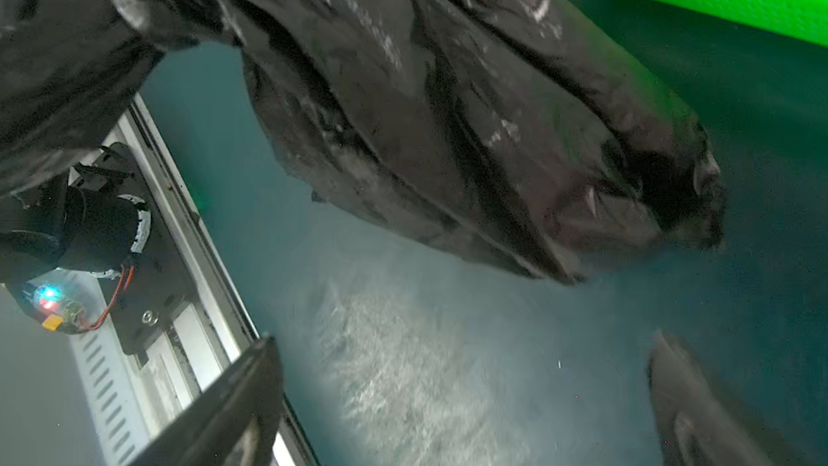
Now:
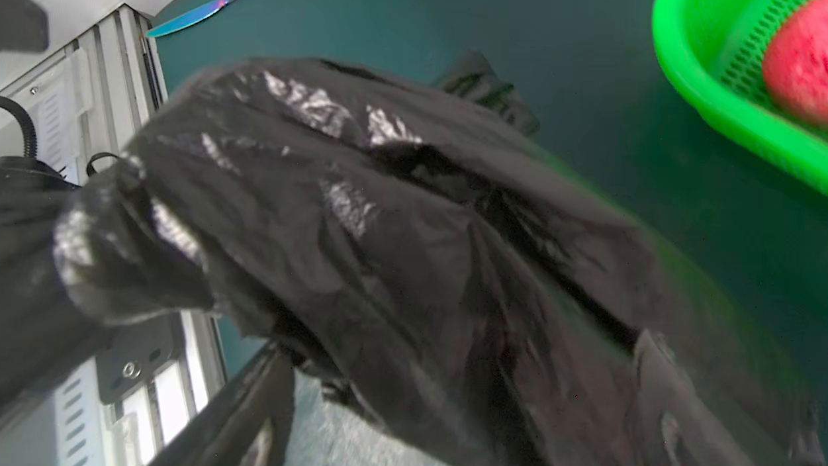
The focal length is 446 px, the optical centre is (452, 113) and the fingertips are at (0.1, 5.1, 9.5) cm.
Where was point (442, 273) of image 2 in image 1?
[391, 14]
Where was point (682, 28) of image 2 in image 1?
out of view
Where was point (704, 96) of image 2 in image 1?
out of view
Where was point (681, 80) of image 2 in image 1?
out of view
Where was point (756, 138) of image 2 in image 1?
out of view
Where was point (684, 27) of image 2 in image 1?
out of view
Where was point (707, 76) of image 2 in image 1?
out of view
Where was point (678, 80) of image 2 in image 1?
out of view
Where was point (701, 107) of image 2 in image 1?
out of view
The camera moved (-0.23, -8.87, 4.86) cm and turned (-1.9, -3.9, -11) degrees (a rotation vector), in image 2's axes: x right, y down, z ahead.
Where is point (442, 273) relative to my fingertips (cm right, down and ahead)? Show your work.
Match in image 1: (391, 14)
Lens distortion: small
Corrected for the turn = (391, 14) rotated by (1.9, 3.9, 11) degrees = (443, -8)
Parallax in y = -8 − 273 = -281 px
Pixels from centre = -8 − 113 = -121 px
Depth = (focal length × move down − pixels from centre × move ahead) / parallax = (446 × (-8.87) − (-121) × 4.86) / (-281) = (-3956.02 − (-588.06)) / (-281) = -3367.96 / (-281) = 12.0 cm
Right of the camera ≈ -0.3 cm
Down from the camera ≈ 4.0 cm
Offset = (right, down, depth) − fingertips = (-0.3, 4.0, 12.0) − (0.1, 5.1, 9.5) = (-0.4, -1.1, 2.5) cm
Would the fingertips close on that exact spot? no
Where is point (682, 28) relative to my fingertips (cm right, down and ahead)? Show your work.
Match in image 1: out of view, so can't triangulate
Depth by eye ≈ 25.9 cm
Right of the camera ≈ 13.3 cm
Down from the camera ≈ -4.6 cm
Offset = (right, down, depth) − fingertips = (13.3, -4.6, 25.9) − (0.1, 5.1, 9.5) = (13.2, -9.7, 16.4) cm
Would the fingertips close on that exact spot? no
